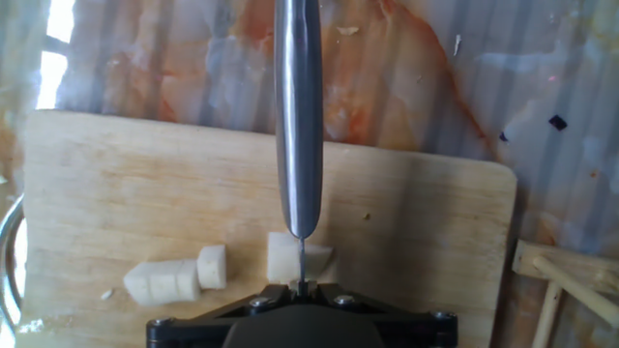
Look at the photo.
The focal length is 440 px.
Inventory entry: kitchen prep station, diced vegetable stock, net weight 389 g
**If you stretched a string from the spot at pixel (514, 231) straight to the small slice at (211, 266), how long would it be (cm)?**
20.6

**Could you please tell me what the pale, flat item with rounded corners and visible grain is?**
It is a wooden cutting board.

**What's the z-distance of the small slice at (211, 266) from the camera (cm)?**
27.5

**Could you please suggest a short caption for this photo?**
Cutting white pieces on a wooden board

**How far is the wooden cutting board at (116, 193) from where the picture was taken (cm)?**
30.1

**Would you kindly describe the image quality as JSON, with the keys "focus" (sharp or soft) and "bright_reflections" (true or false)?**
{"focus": "soft", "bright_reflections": true}

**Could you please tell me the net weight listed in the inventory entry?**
389 g

